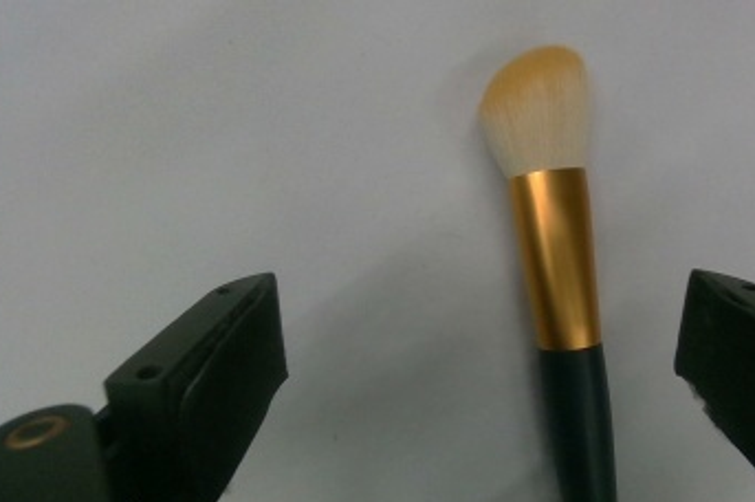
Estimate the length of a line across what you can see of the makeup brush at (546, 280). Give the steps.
True span ≈ 11.4 cm
Opposite edges: (531, 52), (560, 487)
Span in pixels = √((560 − 531)² + (487 − 52)²) = 436 px
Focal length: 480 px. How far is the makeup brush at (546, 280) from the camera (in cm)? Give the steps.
Depth = focal length × true span / span in pixels = 480 × 11.4 / 436 = 12.6 cm
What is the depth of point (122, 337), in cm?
13.5
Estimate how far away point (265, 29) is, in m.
0.13
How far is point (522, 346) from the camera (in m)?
0.14
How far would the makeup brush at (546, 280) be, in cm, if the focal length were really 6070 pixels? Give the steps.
Depth = focal length × true span / span in pixels = 6070 × 11.4 / 436 = 158.7 cm
